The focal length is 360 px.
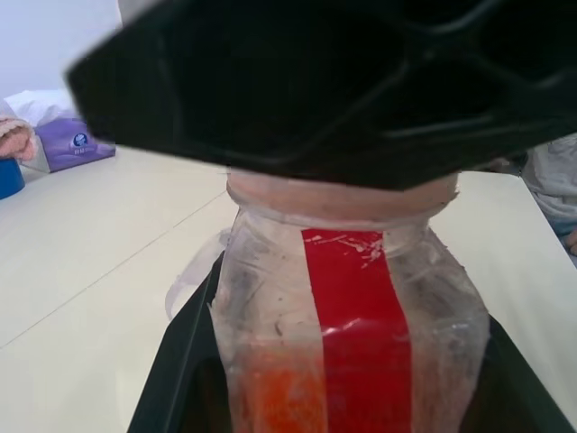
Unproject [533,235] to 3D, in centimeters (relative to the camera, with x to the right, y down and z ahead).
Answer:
(25.2, 1.9, 36.2)

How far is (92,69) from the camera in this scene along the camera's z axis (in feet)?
0.159

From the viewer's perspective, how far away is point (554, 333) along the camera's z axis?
0.241 meters

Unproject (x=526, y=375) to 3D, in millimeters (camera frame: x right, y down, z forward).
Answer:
(40, 27, 59)

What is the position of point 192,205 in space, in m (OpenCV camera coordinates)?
(-0.120, -0.016, 0.446)

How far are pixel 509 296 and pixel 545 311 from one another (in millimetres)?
25

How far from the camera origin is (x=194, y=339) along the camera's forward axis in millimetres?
61

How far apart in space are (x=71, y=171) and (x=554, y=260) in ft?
2.153

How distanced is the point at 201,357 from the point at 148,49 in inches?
1.85

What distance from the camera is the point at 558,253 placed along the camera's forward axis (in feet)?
1.087

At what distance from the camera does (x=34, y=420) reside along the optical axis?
0.191 metres

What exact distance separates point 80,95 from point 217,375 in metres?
0.048

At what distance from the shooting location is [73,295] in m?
0.289

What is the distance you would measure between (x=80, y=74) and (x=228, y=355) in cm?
4.8

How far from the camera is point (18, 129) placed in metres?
0.490

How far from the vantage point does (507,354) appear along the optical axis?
0.061 meters

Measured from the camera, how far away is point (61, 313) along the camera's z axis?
27.0 cm
